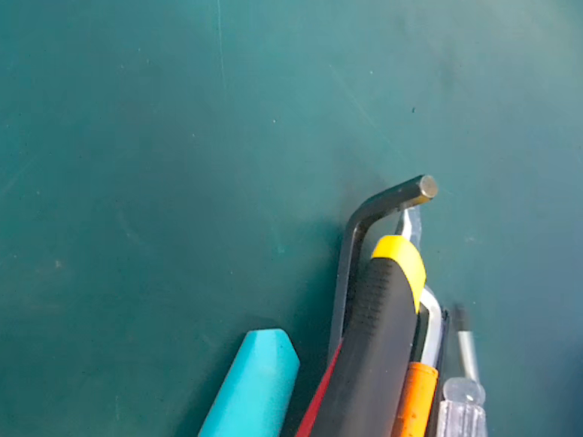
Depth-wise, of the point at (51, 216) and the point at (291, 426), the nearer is the point at (51, 216).
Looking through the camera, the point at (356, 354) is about 0.172 meters away.
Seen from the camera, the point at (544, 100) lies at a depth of 0.303 meters.
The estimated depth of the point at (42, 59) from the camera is 0.158 meters.
